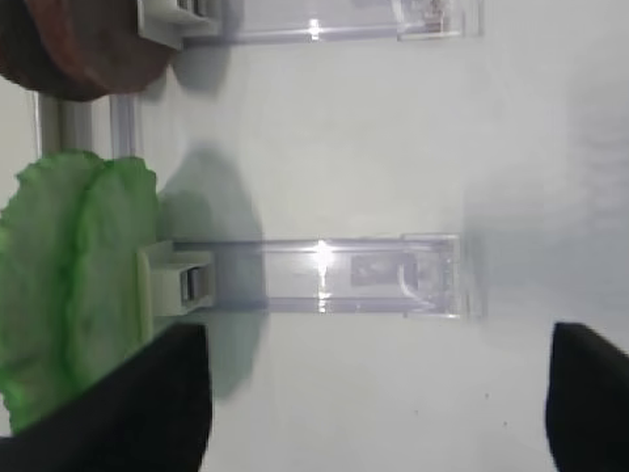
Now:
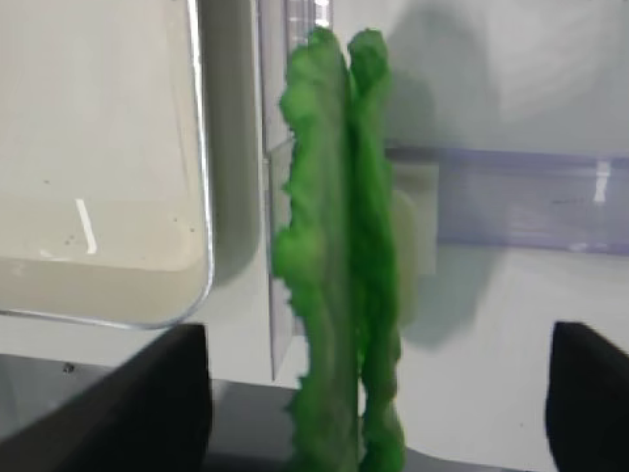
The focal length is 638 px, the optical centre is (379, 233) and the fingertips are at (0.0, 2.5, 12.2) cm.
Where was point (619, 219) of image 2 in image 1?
[338, 284]
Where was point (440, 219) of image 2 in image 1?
[219, 292]
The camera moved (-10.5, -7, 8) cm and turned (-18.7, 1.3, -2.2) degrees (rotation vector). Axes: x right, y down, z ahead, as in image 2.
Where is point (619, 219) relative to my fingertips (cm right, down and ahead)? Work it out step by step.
Same point in image 1: (338, 284)
Lens distortion: small
With the camera's turn undone = (338, 284) rotated by (18.7, -1.3, 2.2) degrees = (324, 70)
Parallax in x = 324 - 619 = -295 px
Pixels from centre = 324 - 379 = -55 px
Depth = (focal length × move right - pixels from centre × move ahead) / parallax = (638 × (-10.5) - (-55) × 8) / (-295) = (-6699 - (-440)) / (-295) = -6259 / (-295) = 21.2 cm
Right of the camera = (x - centre x) × depth / focal length = (619 - 379) × 21.2 / 638 = 8.0 cm
Down from the camera = (y - centre y) × depth / focal length = (219 - 233) × 21.2 / 638 = -0.5 cm
Offset = (right, down, depth) - fingertips = (8.0, -0.5, 21.2) - (0.0, 2.5, 12.2) = (8.0, -3.0, 9.0) cm
Between the fingers? no
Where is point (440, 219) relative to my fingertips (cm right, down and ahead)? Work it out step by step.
Same point in image 1: (219, 292)
Lens distortion: small
With the camera's turn undone = (219, 292) rotated by (18.7, -1.3, 2.2) degrees = (201, 74)
Parallax in x = 201 - 440 = -239 px
Pixels from centre = 201 - 379 = -178 px
Depth = (focal length × move right - pixels from centre × move ahead) / parallax = (638 × (-10.5) - (-178) × 8) / (-239) = (-6699 - (-1424)) / (-239) = -5275 / (-239) = 22.1 cm
Right of the camera = (x - centre x) × depth / focal length = (440 - 379) × 22.1 / 638 = 2.1 cm
Down from the camera = (y - centre y) × depth / focal length = (219 - 233) × 22.1 / 638 = -0.5 cm
Offset = (right, down, depth) - fingertips = (2.1, -0.5, 22.1) - (0.0, 2.5, 12.2) = (2.1, -3.0, 9.9) cm
Between the fingers? no
